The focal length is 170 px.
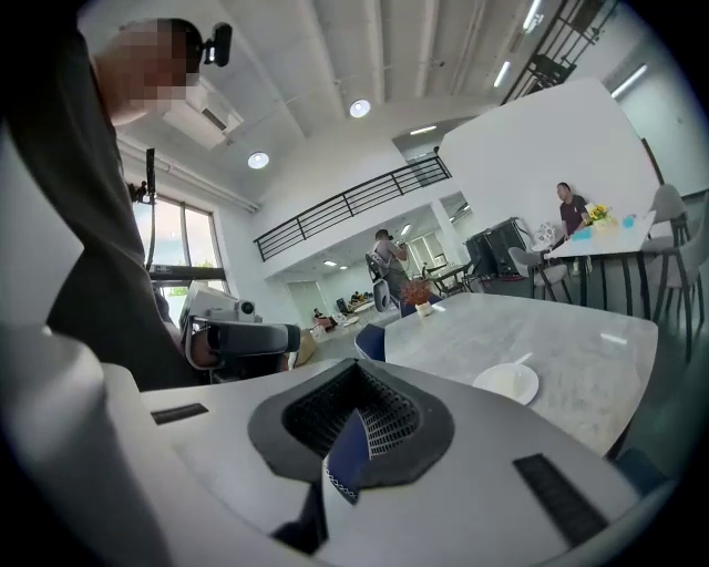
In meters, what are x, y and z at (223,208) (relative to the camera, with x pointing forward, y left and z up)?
(3.733, 3.679, 1.931)

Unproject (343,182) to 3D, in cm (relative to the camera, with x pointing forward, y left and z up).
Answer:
(440.5, 35.4, 275.2)

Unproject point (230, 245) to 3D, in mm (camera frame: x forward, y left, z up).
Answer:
(3751, 3271, 867)

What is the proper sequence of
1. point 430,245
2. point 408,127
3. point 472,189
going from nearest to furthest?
point 472,189, point 408,127, point 430,245

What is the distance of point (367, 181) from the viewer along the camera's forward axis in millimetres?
4321

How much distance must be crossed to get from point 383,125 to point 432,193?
2841mm

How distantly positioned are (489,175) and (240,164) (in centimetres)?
672.1

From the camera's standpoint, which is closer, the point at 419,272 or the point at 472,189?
the point at 472,189

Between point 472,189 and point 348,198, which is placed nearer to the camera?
point 472,189

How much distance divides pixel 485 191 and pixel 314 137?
5264 mm

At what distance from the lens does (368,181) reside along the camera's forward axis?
427.9cm

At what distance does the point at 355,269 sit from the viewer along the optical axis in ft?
23.96

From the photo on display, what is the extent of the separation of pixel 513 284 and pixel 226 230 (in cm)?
655.2

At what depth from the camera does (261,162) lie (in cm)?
368.6

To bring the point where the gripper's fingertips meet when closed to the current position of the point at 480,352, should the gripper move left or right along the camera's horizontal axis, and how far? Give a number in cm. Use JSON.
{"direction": "right", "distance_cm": 39.5}

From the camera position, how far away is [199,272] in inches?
115.41

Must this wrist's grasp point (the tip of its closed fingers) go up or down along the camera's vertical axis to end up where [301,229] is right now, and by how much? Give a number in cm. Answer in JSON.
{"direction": "up", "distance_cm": 142.8}

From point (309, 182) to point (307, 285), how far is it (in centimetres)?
409.6

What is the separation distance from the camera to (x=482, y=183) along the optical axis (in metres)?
2.92

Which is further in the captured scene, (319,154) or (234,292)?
(319,154)

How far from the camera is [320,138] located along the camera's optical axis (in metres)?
4.46

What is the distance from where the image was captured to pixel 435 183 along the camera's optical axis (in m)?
3.98

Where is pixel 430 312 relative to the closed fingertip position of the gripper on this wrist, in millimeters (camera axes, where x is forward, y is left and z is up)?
(896, -476, -165)

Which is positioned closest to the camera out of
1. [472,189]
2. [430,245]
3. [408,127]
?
[472,189]

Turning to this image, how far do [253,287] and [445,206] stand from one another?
6022 millimetres

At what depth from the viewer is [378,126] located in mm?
4237

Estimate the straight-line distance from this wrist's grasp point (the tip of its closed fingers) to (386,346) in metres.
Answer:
0.80
